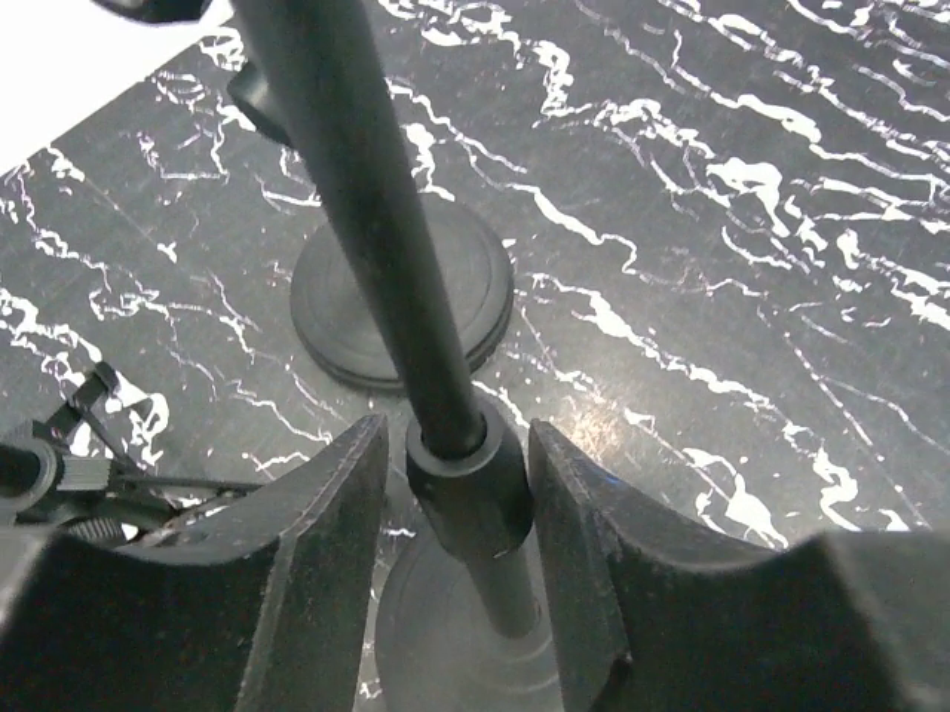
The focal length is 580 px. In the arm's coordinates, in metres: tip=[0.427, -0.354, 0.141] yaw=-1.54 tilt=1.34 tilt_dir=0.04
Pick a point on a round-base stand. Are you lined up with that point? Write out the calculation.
Round-base stand: pixel (331, 315)
Going straight down, the gripper lands at: (456, 431)
Gap right in the picture ≈ -0.067 m
Gap up in the picture ≈ 0.095 m
Picture right, in the arm's axes = (cos(yaw), sin(yaw)) = (cos(-1.54), sin(-1.54)) = (0.031, -1.000)
Picture up, in the arm's axes = (-sin(yaw), cos(yaw)) = (1.000, 0.031)
Move = gap right × picture right + gap up × picture up = -0.067 × (0.031, -1.000) + 0.095 × (1.000, 0.031) = (0.093, 0.070) m
Target = tip + move = (0.427, -0.354) + (0.093, 0.070) = (0.520, -0.284) m
Length of the move = √(0.093² + 0.070²) = 0.116 m
Lined up (within 0.02 m)? 0.116 ≥ 0.02, so no
